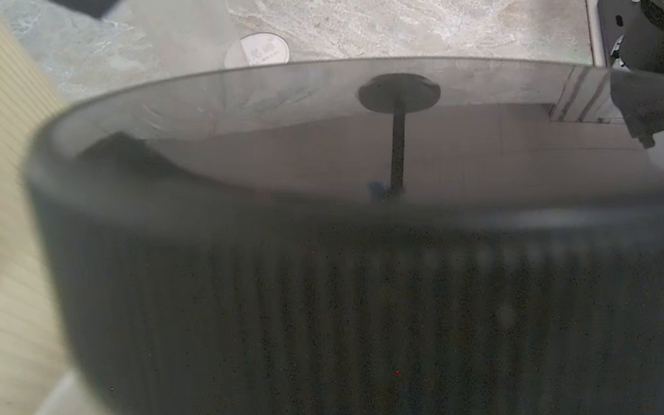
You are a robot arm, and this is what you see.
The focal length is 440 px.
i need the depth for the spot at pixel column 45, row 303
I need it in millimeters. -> 201 millimeters
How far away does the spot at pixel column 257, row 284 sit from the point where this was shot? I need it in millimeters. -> 40 millimeters
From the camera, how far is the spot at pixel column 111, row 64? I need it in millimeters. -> 478 millimeters
